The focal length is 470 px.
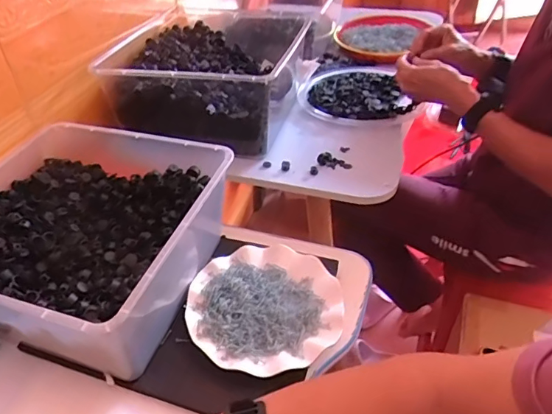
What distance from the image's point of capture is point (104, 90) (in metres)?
0.741

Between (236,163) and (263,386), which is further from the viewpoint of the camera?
(236,163)

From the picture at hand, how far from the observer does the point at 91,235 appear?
25.09 inches

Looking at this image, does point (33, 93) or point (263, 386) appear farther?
point (33, 93)

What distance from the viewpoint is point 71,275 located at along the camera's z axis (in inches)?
22.39

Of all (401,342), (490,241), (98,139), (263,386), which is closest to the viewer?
(263,386)

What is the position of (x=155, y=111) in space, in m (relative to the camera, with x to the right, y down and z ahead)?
(-0.193, -0.153, 0.737)

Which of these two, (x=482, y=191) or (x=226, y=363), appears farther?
(x=482, y=191)

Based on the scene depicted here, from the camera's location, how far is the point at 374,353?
1279mm

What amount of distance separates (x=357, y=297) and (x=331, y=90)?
0.465 metres

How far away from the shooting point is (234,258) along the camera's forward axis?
0.616 metres

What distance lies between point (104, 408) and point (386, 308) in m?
0.990

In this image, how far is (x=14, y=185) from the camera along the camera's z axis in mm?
617

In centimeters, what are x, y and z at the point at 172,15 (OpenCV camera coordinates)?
(-21.6, -40.2, 96.5)

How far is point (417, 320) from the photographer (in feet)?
3.970

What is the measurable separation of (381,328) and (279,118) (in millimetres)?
756

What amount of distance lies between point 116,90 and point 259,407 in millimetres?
575

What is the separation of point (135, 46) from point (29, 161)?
311mm

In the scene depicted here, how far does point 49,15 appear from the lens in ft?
2.128

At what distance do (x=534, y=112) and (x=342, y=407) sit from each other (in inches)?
22.64

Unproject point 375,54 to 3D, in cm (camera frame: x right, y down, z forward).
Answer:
(21.5, -33.0, 103.4)

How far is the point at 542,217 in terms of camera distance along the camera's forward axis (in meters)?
0.799

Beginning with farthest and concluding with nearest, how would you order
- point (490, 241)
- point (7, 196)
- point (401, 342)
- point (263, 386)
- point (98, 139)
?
point (401, 342) → point (490, 241) → point (98, 139) → point (7, 196) → point (263, 386)
